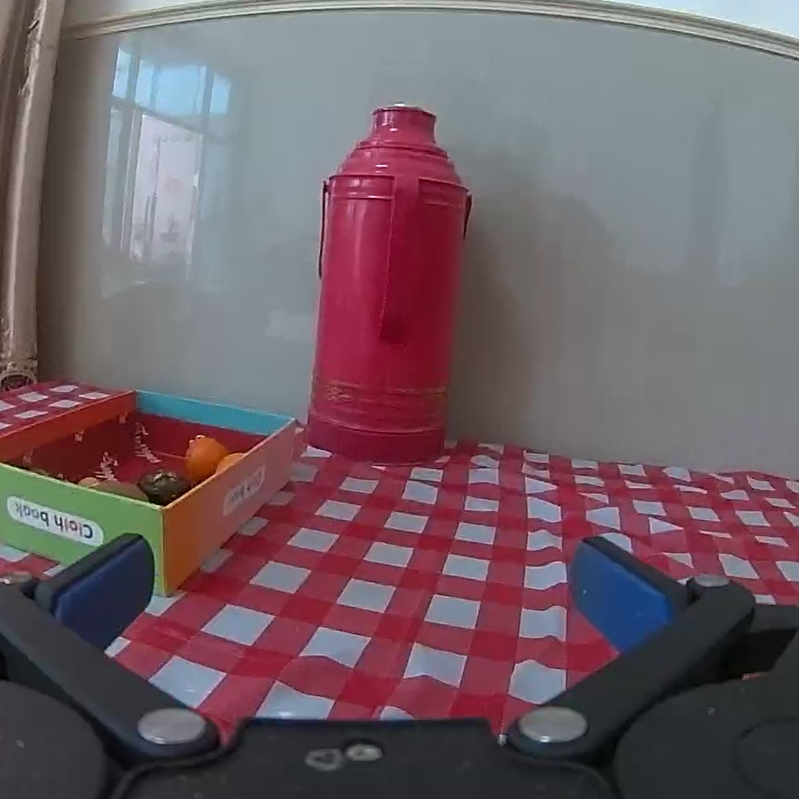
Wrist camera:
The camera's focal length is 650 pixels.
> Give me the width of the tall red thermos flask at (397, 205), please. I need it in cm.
13.8
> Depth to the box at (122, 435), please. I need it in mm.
580
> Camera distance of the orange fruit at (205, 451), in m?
0.521
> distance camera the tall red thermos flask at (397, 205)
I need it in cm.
56.2
